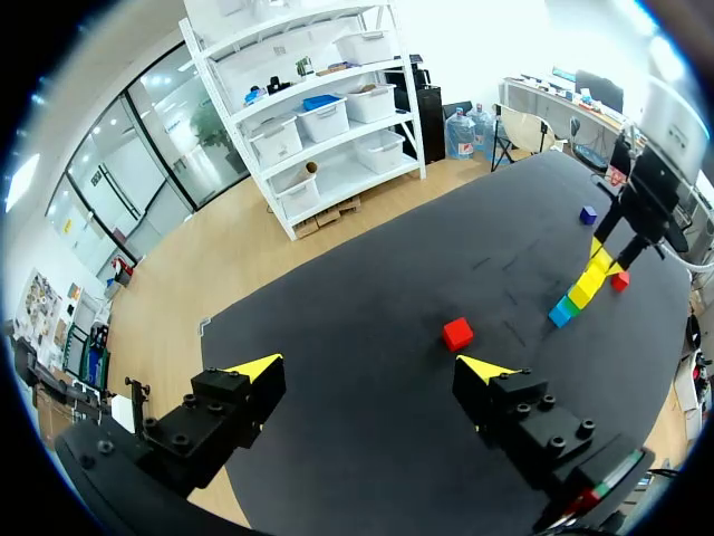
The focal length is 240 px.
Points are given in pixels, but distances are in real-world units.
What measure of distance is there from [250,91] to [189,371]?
1.884m

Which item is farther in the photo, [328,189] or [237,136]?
[328,189]

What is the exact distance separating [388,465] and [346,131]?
1.492 meters

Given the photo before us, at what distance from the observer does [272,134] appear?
1044 millimetres

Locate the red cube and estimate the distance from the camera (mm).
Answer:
(455, 334), 273 mm

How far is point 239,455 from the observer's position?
238 millimetres

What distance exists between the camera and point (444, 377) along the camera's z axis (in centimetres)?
27.1

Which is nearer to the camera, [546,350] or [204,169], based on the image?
[546,350]

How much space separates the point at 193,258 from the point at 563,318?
8.062 feet

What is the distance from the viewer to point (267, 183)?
1.226m

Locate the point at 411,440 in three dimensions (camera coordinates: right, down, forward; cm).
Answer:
(5.3, 20.5, 23.1)

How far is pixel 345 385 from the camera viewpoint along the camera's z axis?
291 mm

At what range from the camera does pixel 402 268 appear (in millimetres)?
386

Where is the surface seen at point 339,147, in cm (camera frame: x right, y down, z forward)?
(-22.9, -102.0, 172.3)

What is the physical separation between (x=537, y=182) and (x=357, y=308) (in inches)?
21.04

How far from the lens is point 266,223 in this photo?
1.786 metres

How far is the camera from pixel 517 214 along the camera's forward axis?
401 millimetres
